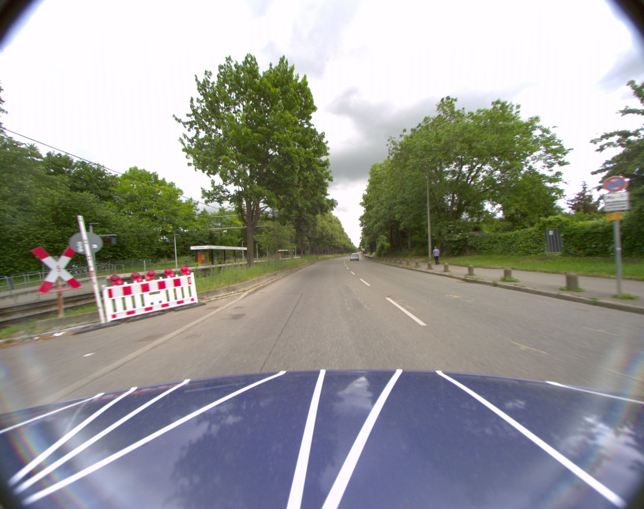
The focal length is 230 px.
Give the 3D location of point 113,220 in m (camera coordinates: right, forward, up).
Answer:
(-21.40, 23.08, 3.77)

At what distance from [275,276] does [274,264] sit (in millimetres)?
1753

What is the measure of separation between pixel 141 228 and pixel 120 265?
4.73 metres

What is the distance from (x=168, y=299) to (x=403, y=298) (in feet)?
26.7

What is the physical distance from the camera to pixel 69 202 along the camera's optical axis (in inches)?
735

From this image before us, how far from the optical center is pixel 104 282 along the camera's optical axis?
16.9m

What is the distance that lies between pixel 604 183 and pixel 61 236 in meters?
36.0

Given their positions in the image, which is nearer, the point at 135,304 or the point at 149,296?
the point at 149,296

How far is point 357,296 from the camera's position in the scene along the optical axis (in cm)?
851

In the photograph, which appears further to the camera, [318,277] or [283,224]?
[283,224]

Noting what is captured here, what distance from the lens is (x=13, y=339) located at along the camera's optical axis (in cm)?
592

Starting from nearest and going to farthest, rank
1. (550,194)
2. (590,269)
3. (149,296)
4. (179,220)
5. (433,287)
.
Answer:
(149,296)
(433,287)
(590,269)
(550,194)
(179,220)

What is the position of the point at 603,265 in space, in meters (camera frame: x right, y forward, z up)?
(15.29, 12.33, -0.44)

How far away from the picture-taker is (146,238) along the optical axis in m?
27.0

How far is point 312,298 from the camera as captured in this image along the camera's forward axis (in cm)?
861

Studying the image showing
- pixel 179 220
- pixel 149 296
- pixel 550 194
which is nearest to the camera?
pixel 149 296

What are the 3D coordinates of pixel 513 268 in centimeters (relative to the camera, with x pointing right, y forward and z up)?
(1131, 1345, -70)

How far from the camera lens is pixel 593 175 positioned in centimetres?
1228

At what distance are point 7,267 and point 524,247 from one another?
38.7m

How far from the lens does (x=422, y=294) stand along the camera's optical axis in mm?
8812

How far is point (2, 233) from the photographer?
16.6 meters

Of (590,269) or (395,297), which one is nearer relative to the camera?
(395,297)

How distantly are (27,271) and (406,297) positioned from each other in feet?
89.4
